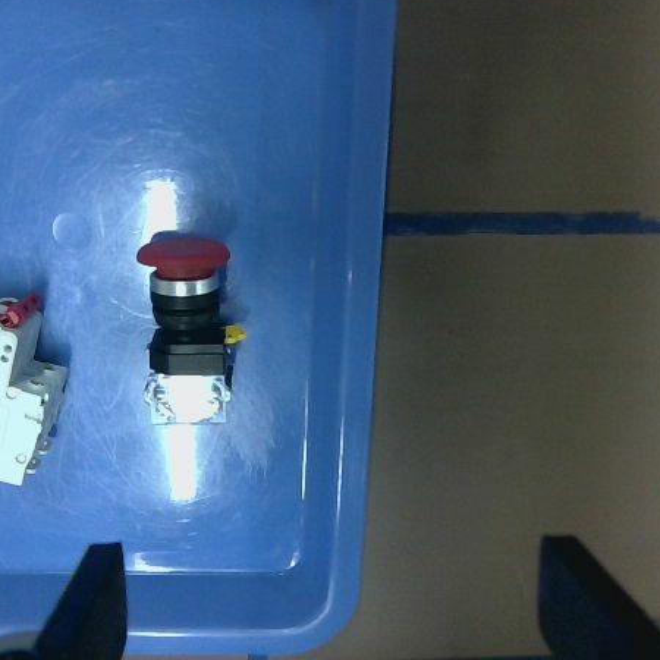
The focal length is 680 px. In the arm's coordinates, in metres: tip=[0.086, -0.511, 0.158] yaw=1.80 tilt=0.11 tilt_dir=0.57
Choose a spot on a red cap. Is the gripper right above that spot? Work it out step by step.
Red cap: pixel (179, 257)
Spot straight below the gripper: (289, 360)
Gap right in the picture: about -0.045 m
Gap up in the picture: about 0.055 m
Picture right, in the arm's axes = (cos(yaw), sin(yaw)) = (cos(1.80), sin(1.80)) = (-0.227, 0.974)
Picture up, in the arm's axes = (-sin(yaw), cos(yaw)) = (-0.974, -0.227)
Move = gap right * picture right + gap up * picture up = -0.045 * (-0.227, 0.974) + 0.055 * (-0.974, -0.227) = (-0.043, -0.056) m
New position = tip + move = (0.086, -0.511) + (-0.043, -0.056) = (0.043, -0.567) m
Length of the move = sqrt((-0.043)^2 + (-0.056)^2) = 0.071 m
Lined up (within 0.02 m)? 0.071 >= 0.02, so no
